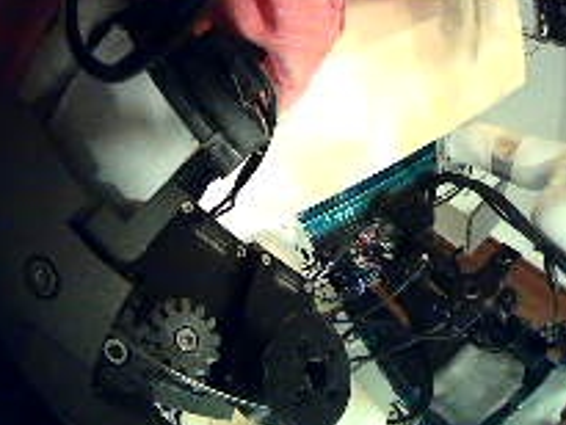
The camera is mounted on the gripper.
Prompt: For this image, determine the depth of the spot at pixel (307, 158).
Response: ~26.0 cm

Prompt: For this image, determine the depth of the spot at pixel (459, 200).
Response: ~90.8 cm

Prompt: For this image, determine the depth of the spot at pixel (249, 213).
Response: ~29.0 cm

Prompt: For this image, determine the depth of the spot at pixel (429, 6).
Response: ~15.2 cm

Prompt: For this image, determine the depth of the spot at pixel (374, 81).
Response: ~21.4 cm

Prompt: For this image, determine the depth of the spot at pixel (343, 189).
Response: ~29.8 cm

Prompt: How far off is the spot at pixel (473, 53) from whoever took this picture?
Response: ~20.0 cm

